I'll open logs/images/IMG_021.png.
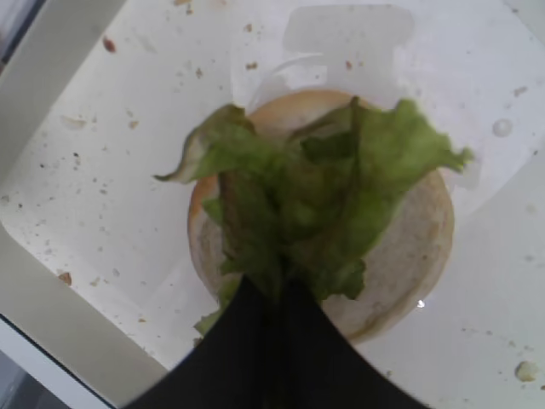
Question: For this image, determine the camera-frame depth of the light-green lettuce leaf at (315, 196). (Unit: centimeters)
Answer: 10.7

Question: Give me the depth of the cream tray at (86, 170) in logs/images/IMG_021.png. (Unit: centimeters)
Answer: 16.5

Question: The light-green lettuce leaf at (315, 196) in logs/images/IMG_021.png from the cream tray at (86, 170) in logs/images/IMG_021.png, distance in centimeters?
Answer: 10.4

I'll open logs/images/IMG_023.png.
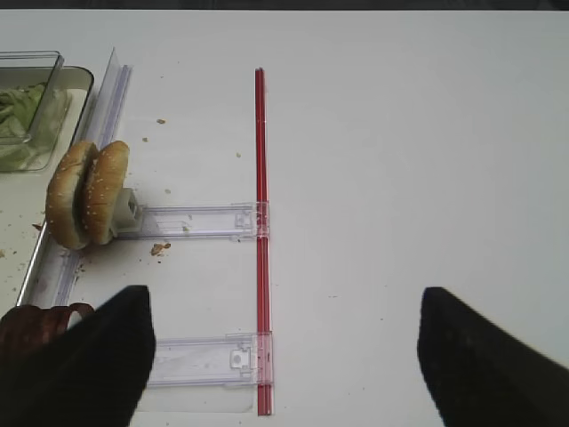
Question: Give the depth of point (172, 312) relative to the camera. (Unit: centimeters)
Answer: 35.4

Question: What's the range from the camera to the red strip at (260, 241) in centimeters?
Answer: 39.7

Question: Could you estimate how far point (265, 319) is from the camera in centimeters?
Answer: 35.3

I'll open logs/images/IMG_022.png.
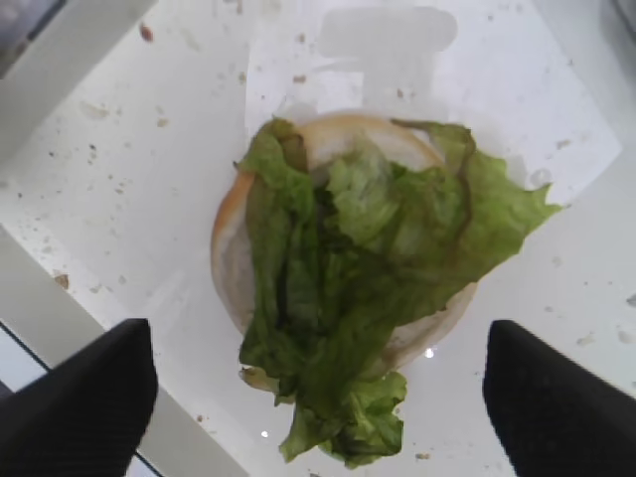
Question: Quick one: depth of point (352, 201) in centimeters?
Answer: 13.9

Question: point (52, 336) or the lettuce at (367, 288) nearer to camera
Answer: lettuce at (367, 288)

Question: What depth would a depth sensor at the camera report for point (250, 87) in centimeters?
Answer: 15.8

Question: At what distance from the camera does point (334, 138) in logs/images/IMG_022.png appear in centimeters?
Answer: 14.6

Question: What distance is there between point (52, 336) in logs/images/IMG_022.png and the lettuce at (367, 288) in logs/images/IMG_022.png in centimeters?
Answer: 12.9

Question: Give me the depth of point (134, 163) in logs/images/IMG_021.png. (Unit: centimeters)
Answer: 16.0

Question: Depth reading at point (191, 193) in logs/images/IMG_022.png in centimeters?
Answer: 17.5

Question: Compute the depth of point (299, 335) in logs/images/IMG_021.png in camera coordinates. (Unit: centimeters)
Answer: 8.4

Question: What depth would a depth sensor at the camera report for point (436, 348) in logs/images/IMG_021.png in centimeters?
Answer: 16.6

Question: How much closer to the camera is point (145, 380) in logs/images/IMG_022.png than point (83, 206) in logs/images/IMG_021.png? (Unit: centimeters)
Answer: 5.8

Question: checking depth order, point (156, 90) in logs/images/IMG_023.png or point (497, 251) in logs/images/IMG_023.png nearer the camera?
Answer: point (497, 251) in logs/images/IMG_023.png

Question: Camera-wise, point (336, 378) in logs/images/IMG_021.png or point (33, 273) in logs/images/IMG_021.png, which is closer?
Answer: point (336, 378) in logs/images/IMG_021.png

